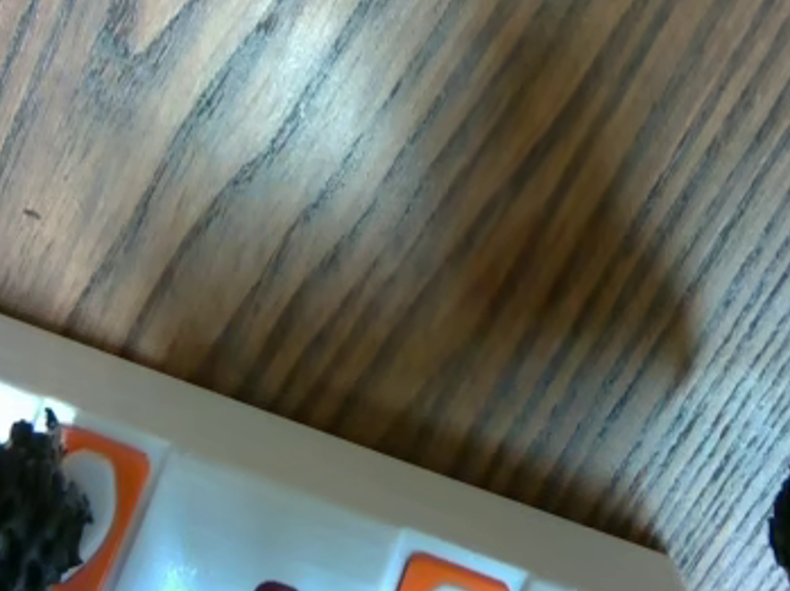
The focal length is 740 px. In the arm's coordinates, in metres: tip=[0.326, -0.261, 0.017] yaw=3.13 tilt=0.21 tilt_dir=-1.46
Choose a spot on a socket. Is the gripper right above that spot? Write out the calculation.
Socket: pixel (290, 528)
Where the gripper would land: (446, 389)
Error right in the image ≈ -0.021 m
Error up in the image ≈ -0.011 m
Image right, in the arm's axes = (cos(yaw), sin(yaw)) = (cos(3.13), sin(3.13)) = (-1.000, 0.012)
Image up, in the arm's axes = (-sin(yaw), cos(yaw)) = (-0.012, -1.000)
Move = error right × image right + error up × image up = -0.021 × (-1.000, 0.012) + (-0.011) × (-0.012, -1.000) = (0.021, 0.011) m
Target = tip + move = (0.326, -0.261) + (0.021, 0.011) = (0.347, -0.250) m
Length of the move = √(0.021² + 0.011²) = 0.024 m
Lined up (within 0.02 m)? 0.024 ≥ 0.02, so no
